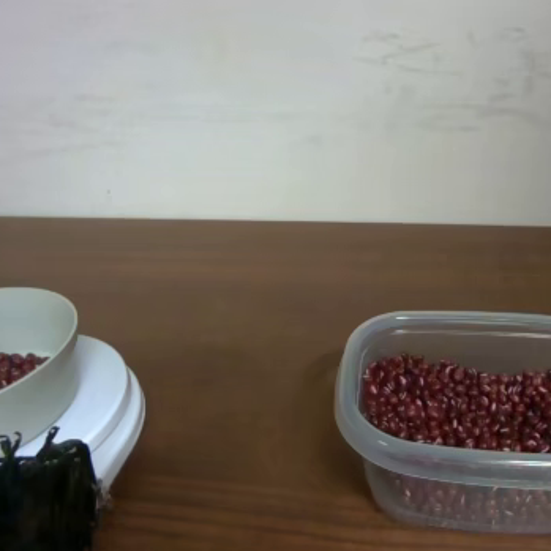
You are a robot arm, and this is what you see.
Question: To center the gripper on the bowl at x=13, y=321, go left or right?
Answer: left

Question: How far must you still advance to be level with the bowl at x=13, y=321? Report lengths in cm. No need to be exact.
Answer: 21

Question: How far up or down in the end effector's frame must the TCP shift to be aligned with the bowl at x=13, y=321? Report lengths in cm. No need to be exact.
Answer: down by 9

